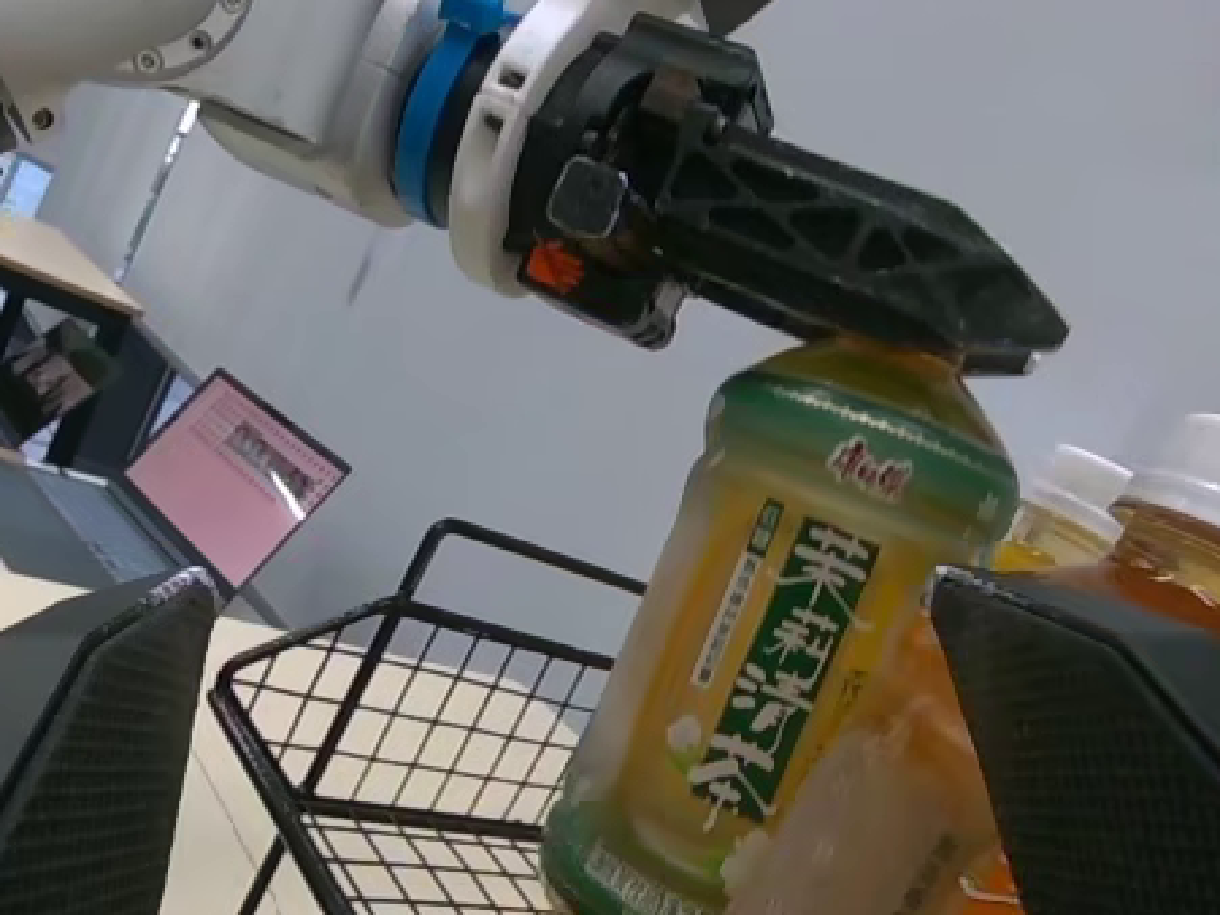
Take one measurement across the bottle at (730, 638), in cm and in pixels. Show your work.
True size ≈ 12.2 cm
Opposite edges: (549, 886), (937, 358)
Size in pixels = √((937 - 549)² + (886 - 358)²) = 655 px
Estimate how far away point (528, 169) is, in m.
0.211
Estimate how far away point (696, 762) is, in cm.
18.9
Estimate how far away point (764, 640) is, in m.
0.184
